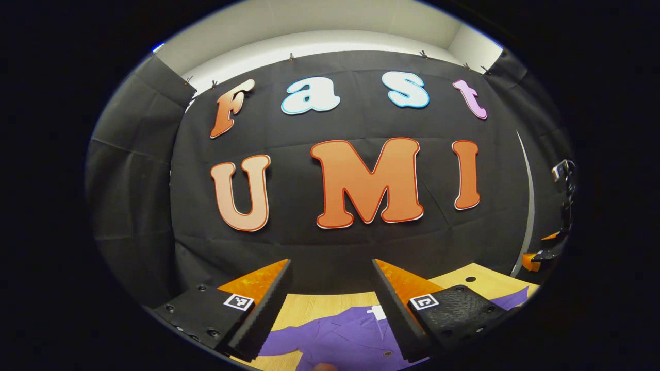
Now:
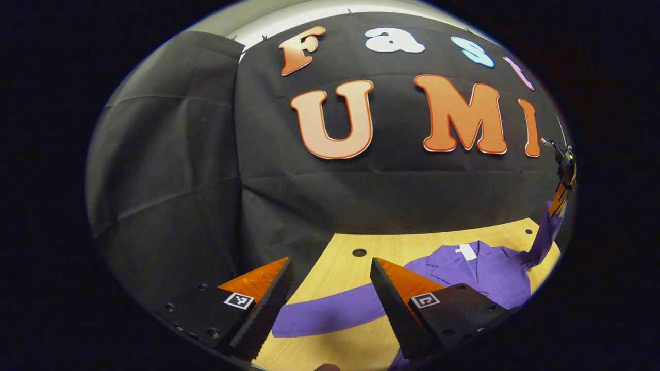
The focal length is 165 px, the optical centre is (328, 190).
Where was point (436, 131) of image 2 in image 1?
[330, 207]
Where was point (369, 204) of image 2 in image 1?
hidden
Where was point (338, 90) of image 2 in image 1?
[243, 165]
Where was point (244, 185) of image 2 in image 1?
[176, 239]
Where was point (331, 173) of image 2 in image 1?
[241, 241]
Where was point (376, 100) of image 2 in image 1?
[273, 177]
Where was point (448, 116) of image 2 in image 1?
[344, 189]
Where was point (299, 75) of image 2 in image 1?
[222, 140]
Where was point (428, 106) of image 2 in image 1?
[322, 181]
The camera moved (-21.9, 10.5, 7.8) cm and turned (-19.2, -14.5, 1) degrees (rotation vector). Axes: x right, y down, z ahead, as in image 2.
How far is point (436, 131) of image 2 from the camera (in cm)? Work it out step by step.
Match in image 1: (330, 207)
Lens distortion: too large to triangulate
Depth: about 43.8 cm
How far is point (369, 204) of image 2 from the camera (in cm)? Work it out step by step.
Match in image 1: hidden, so can't triangulate
Depth: about 63.7 cm
